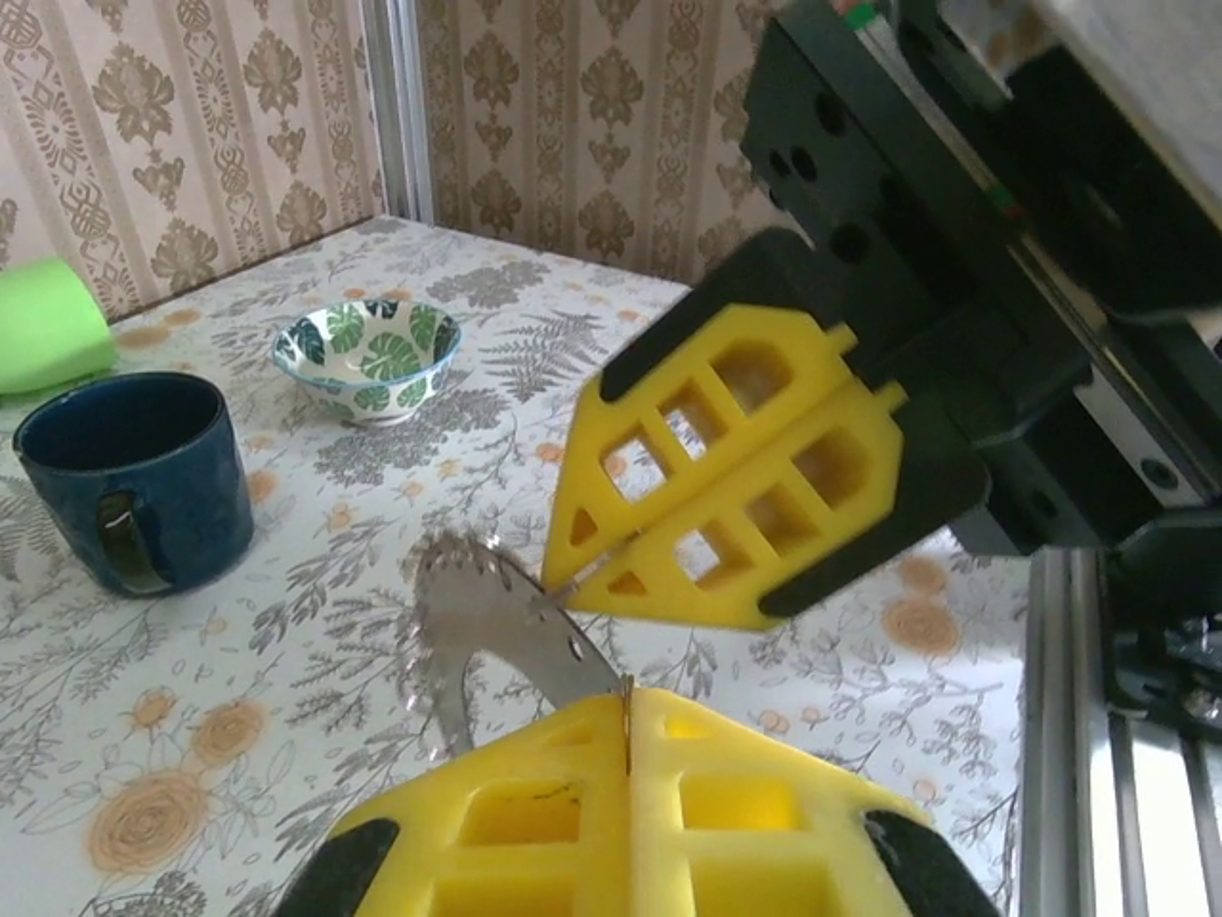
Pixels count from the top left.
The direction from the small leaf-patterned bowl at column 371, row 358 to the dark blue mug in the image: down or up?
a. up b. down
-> b
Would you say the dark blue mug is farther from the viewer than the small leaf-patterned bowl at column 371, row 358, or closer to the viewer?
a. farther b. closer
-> b
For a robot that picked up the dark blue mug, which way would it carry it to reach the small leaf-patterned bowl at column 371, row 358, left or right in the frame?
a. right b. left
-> a
